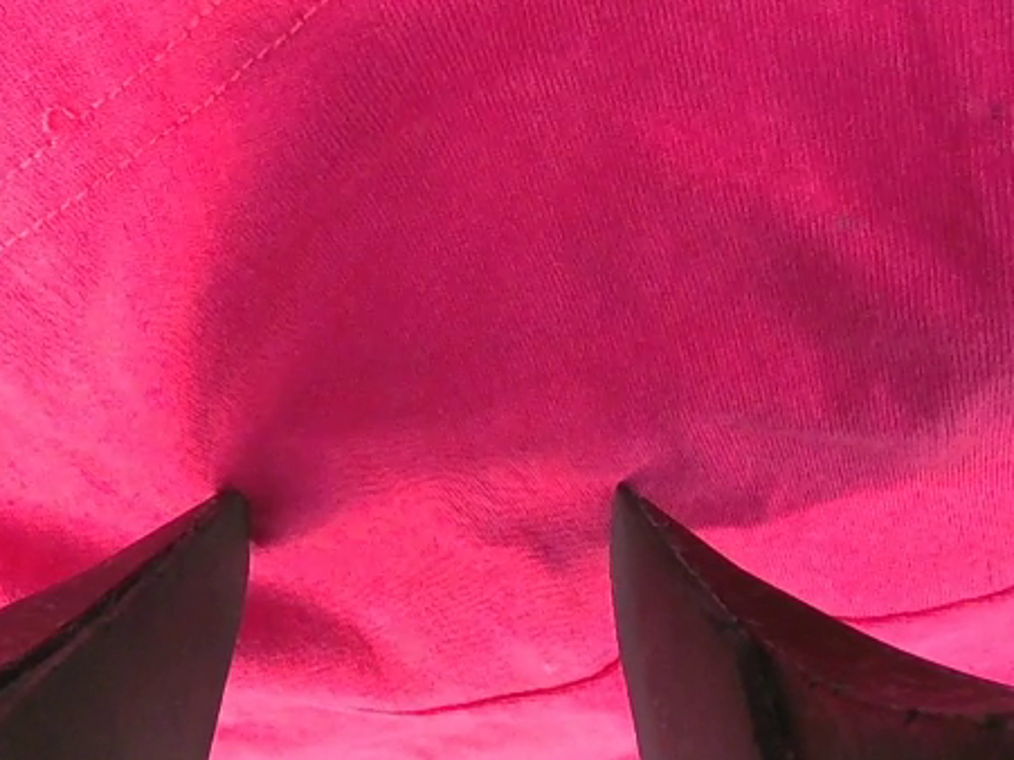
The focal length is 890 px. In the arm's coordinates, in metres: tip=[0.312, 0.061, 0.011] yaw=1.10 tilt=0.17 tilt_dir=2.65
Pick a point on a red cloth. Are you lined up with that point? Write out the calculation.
Red cloth: pixel (410, 205)
Where the gripper would land: (424, 514)
Gap right in the picture ≈ 0.000 m
Gap up in the picture ≈ 0.056 m
Picture right, in the arm's axes = (cos(yaw), sin(yaw)) = (cos(1.10), sin(1.10)) = (0.454, 0.891)
Picture up, in the arm's axes = (-sin(yaw), cos(yaw)) = (-0.891, 0.454)
Move = gap right × picture right + gap up × picture up = 0.000 × (0.454, 0.891) + 0.056 × (-0.891, 0.454) = (-0.050, 0.025) m
New position = tip + move = (0.312, 0.061) + (-0.050, 0.025) = (0.262, 0.086) m
Length of the move = √((-0.050)² + 0.025²) = 0.056 m
Lined up (within 0.02 m)? 0.056 ≥ 0.02, so no
